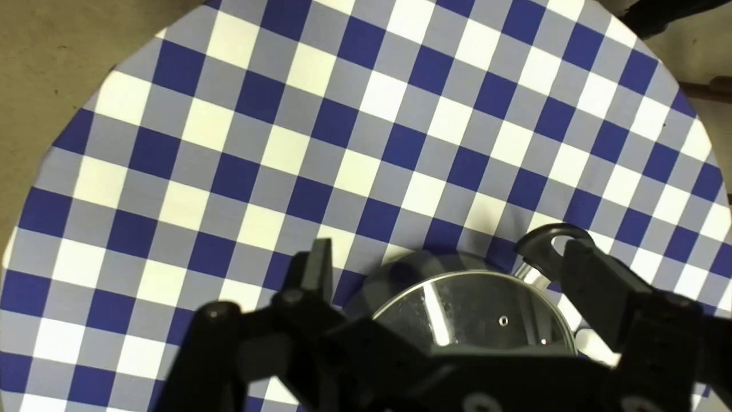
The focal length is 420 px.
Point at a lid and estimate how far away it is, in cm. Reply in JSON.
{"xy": [473, 312], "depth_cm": 39.4}
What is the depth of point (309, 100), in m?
0.437
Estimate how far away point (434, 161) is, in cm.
47.1
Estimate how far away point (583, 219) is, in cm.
51.9
